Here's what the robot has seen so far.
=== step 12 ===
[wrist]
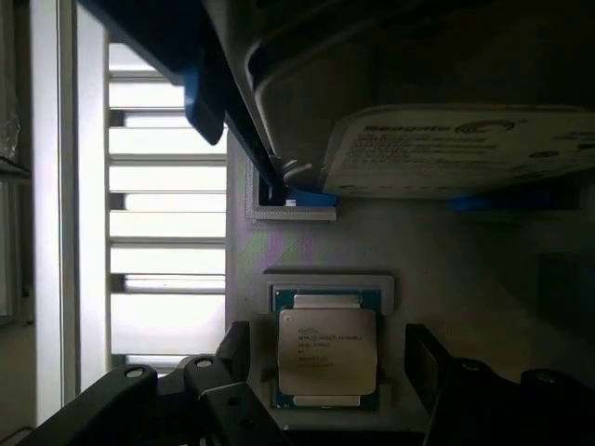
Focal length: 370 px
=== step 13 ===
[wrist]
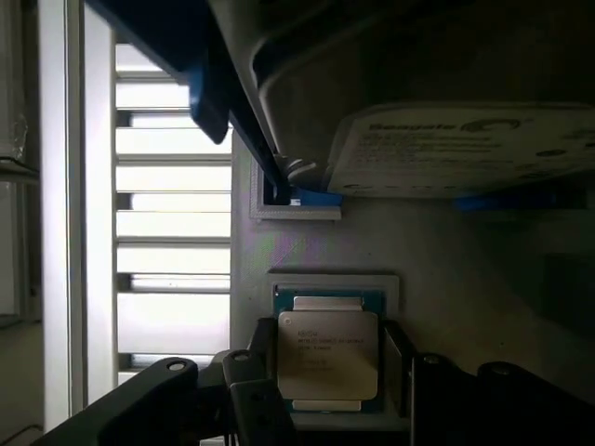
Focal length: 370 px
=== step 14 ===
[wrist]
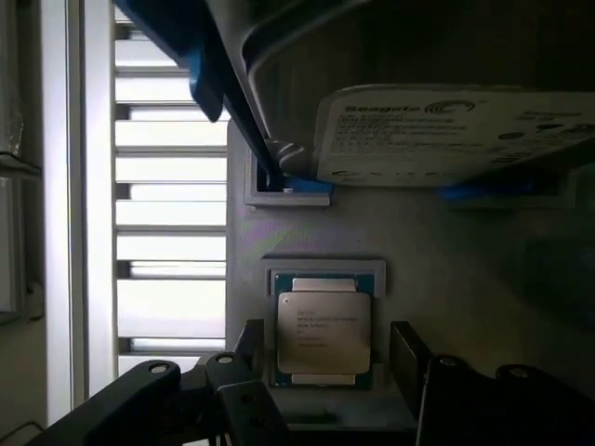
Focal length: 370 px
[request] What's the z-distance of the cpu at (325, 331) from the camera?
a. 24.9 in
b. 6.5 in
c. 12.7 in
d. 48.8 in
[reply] b
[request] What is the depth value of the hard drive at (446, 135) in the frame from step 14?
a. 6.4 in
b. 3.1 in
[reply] b
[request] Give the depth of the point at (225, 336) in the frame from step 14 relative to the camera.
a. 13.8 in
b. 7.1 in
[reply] b
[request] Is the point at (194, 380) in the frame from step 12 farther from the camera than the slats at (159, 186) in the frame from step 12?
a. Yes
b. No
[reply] b
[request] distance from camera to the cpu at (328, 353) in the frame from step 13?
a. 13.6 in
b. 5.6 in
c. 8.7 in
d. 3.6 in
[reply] b
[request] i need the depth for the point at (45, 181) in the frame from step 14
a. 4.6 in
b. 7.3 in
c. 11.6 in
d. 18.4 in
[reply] b
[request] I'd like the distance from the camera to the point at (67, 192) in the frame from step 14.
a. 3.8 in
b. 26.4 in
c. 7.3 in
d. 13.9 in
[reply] c
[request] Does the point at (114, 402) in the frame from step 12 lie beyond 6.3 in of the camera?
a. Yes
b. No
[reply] b
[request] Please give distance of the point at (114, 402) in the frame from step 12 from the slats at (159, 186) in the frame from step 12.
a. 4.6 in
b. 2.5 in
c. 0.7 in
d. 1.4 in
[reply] a
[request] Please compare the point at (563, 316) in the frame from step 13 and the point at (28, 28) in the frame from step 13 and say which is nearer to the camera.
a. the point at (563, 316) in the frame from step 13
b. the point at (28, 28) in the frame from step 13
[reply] a
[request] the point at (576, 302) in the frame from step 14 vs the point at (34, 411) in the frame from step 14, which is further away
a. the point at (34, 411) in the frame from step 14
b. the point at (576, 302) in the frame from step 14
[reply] a
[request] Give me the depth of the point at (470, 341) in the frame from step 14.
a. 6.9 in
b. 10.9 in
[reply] a
